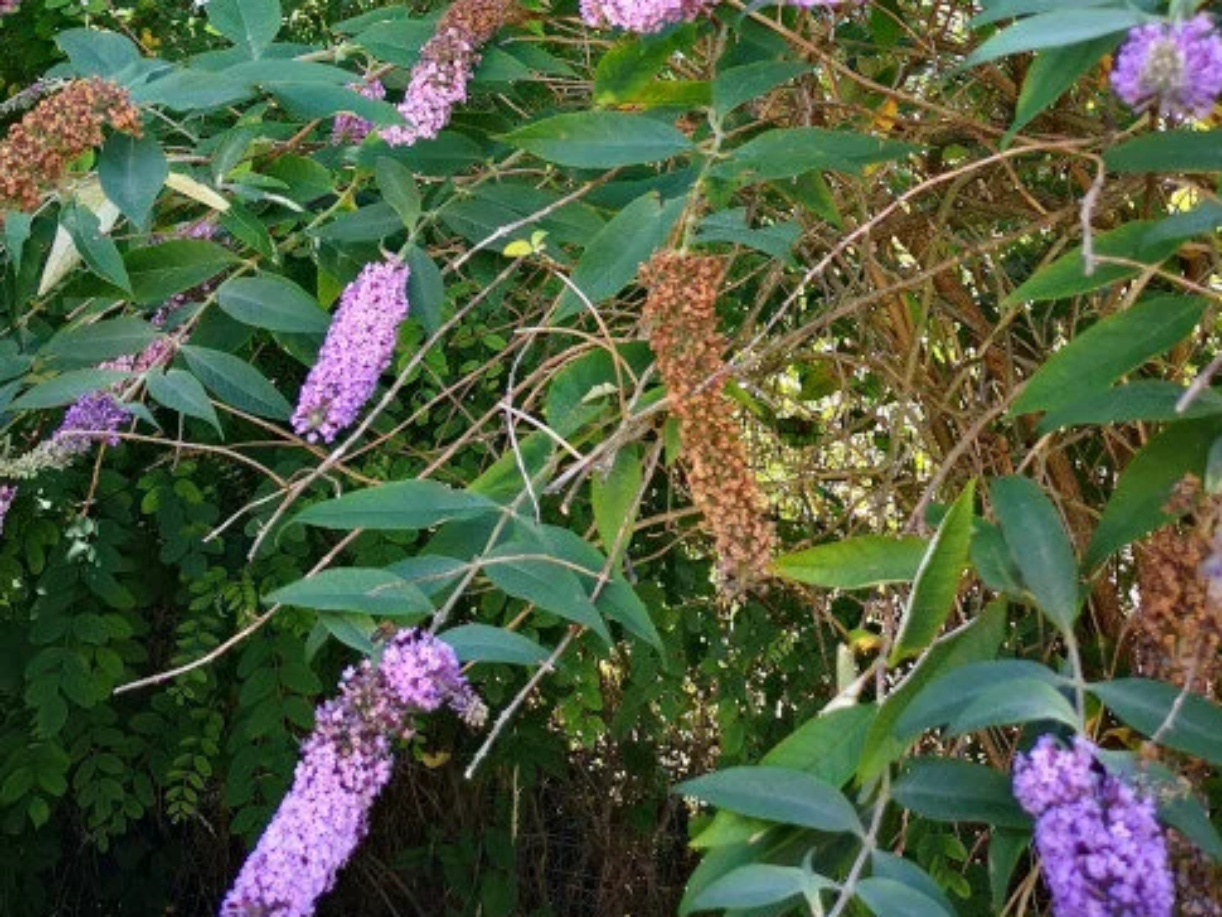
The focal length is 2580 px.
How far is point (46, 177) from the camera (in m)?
1.357
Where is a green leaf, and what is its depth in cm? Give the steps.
Location: (1109, 351)
Opposite edges: (1009, 409), (1200, 301)
Apparent size = sqrt((1200 - 1009)^2 + (409 - 301)^2) = 219 px
Physical size: about 9.8 cm
Distance = focal length * physical size / apparent size = 2580 * 9.8 / 219 = 115.5 cm
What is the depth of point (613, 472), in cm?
135.0
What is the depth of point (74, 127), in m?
1.345
